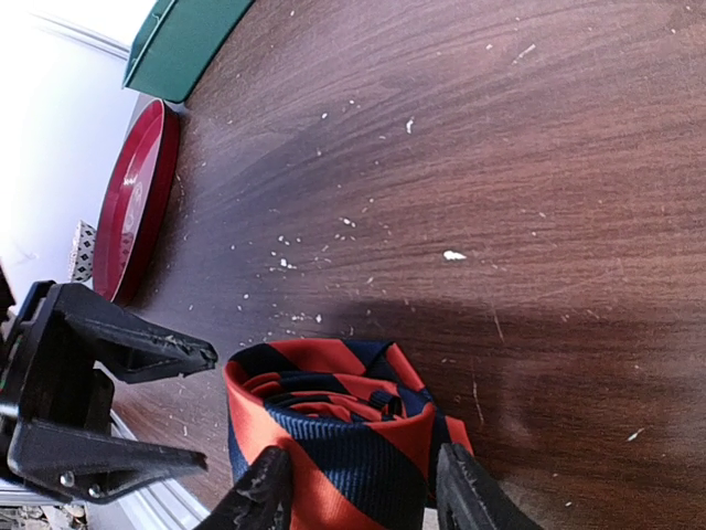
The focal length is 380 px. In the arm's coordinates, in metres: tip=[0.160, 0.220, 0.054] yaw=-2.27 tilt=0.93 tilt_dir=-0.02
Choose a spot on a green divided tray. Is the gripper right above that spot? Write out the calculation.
Green divided tray: at (182, 33)
Spot straight below the gripper: (364, 463)
Gap right in the picture ~ -0.244 m
Gap up in the picture ~ 0.367 m
Picture right, in the arm's axes = (cos(yaw), sin(yaw)) = (cos(-2.27), sin(-2.27)) = (-0.644, -0.765)
Picture up, in the arm's axes = (-sin(yaw), cos(yaw)) = (0.765, -0.644)
Move = gap right * picture right + gap up * picture up = -0.244 * (-0.644, -0.765) + 0.367 * (0.765, -0.644) = (0.438, -0.050) m
New position = tip + move = (0.160, 0.220) + (0.438, -0.050) = (0.598, 0.170) m
Distance to move = sqrt(0.438**2 + (-0.050)**2) = 0.441 m
Lined up (within 0.02 m)? 0.441 >= 0.02, so no
